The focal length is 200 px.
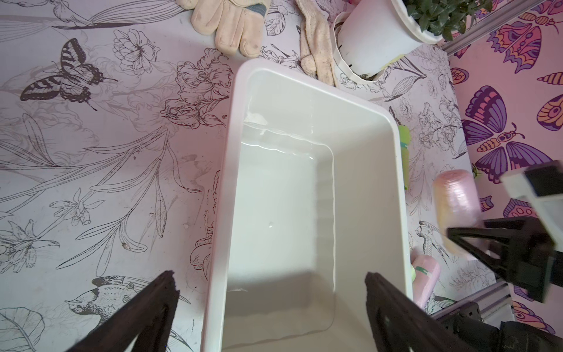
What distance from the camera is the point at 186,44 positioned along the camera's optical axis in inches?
11.77

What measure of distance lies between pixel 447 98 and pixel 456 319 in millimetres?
572

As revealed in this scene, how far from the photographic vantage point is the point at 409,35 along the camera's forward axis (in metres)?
0.325

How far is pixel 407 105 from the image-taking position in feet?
1.705

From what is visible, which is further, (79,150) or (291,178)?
(291,178)

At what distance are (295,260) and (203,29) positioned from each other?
1.209 feet

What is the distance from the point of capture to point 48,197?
0.694ft

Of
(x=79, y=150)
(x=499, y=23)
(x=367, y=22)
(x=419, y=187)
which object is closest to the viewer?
(x=79, y=150)

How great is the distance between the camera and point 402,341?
0.078m

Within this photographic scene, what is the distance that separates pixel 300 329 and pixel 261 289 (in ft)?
0.247

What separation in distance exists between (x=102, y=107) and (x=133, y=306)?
26.6 centimetres

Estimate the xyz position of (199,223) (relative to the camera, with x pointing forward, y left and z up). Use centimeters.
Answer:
(26.8, 9.9, -6.5)

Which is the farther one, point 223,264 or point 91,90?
point 91,90

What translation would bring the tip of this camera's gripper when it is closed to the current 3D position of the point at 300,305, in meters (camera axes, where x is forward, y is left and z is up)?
(0.209, -0.044, -0.142)

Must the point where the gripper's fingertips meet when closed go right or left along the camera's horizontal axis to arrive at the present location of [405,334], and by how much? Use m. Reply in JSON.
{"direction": "right", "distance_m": 0.050}

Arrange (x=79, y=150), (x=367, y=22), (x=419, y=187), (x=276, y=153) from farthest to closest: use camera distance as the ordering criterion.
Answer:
(x=419, y=187) > (x=367, y=22) > (x=276, y=153) > (x=79, y=150)

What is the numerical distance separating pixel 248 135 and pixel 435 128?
1.875ft

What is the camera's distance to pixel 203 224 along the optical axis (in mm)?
270

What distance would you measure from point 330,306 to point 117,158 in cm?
35.5

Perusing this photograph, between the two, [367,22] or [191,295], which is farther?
[367,22]

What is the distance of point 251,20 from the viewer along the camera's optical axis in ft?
1.108

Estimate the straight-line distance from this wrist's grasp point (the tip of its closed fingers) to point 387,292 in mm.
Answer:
50

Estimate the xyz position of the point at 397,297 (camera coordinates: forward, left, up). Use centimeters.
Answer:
(7.9, -5.0, -4.7)

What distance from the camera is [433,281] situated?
15.42 inches

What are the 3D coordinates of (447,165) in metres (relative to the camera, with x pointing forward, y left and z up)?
(0.559, -0.500, 0.019)

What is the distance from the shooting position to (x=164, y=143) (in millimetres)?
266

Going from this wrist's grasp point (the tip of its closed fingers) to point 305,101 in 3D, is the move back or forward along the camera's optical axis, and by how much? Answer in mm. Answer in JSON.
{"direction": "forward", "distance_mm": 137}
